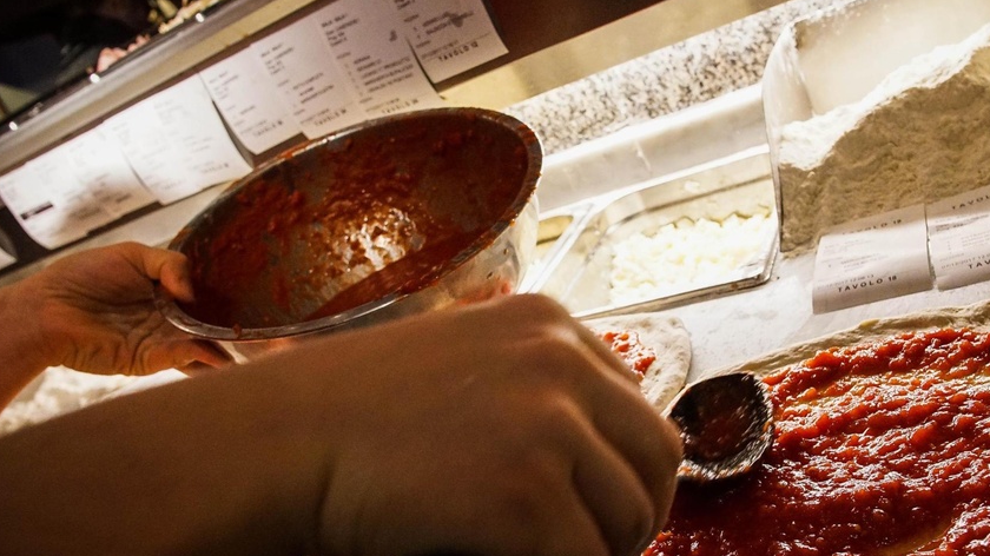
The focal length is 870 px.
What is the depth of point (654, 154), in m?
0.73
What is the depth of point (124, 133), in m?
0.78
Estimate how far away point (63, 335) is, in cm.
52.7
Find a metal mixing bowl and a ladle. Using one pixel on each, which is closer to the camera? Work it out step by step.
Metal mixing bowl: pixel (364, 230), depth: about 54.6 cm
Ladle: pixel (708, 458), depth: about 45.6 cm
Comparison: 45.6 < 54.6
Answer: ladle
